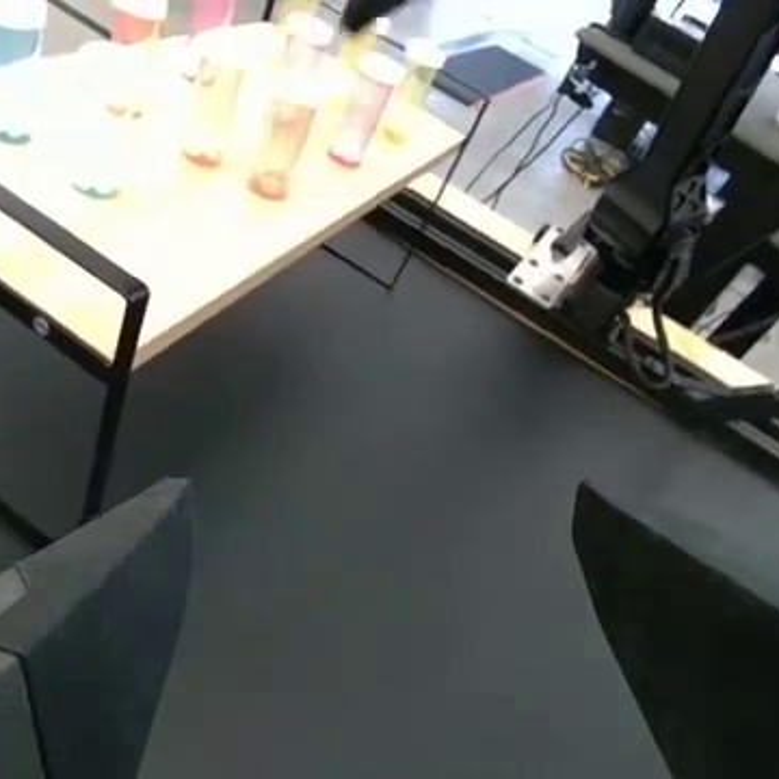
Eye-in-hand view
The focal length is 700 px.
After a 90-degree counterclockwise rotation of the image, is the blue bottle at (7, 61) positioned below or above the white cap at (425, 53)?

below

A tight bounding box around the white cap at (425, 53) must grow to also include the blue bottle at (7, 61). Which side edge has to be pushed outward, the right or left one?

left

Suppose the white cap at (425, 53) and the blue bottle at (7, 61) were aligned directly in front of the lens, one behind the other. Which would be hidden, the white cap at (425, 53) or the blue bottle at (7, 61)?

the white cap

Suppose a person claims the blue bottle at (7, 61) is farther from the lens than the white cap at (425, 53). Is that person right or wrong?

wrong

